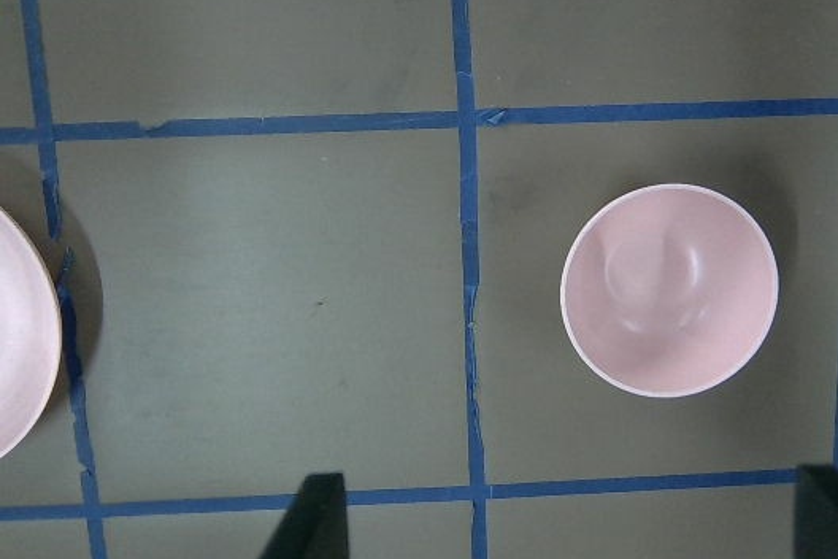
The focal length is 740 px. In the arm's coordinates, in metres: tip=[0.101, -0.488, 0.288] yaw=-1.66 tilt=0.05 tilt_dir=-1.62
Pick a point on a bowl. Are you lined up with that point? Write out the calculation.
Bowl: pixel (672, 275)
Going straight down, the gripper lands at: (511, 268)
Error right in the image ≈ 0.098 m
Error up in the image ≈ -0.007 m
Image right, in the arm's axes = (cos(yaw), sin(yaw)) = (cos(-1.66), sin(-1.66)) = (-0.089, -0.996)
Image up, in the arm's axes = (-sin(yaw), cos(yaw)) = (0.996, -0.089)
Move = error right × image right + error up × image up = 0.098 × (-0.089, -0.996) + (-0.007) × (0.996, -0.089) = (-0.016, -0.097) m
Target = tip + move = (0.101, -0.488) + (-0.016, -0.097) = (0.085, -0.585) m
Distance to move = √((-0.016)² + (-0.097)²) = 0.098 m
Lined up (within 0.02 m)? 0.098 ≥ 0.02, so no
